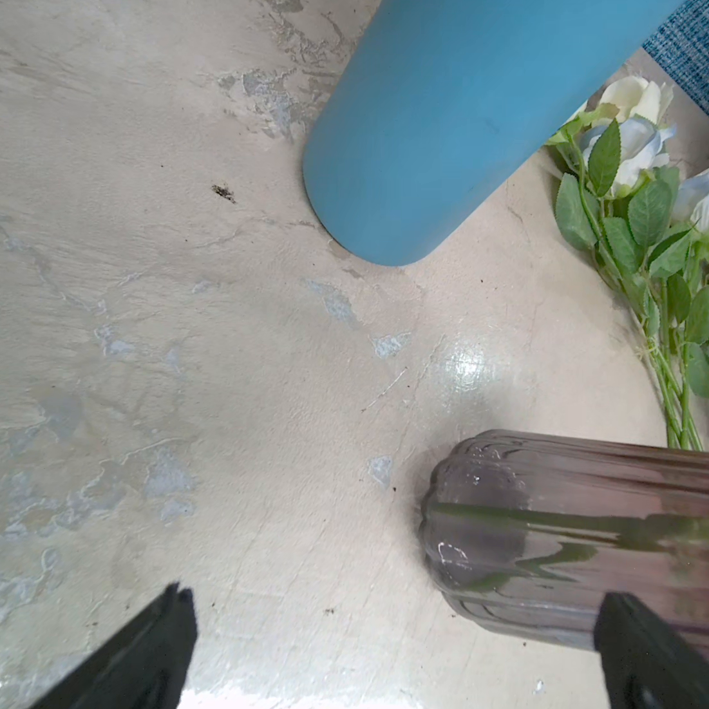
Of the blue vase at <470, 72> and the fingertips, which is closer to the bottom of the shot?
the fingertips
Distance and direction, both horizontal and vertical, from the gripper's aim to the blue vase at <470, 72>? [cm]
right by 2.4 cm, up by 10.7 cm
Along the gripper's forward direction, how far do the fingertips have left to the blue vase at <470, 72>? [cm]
roughly 11.8 cm
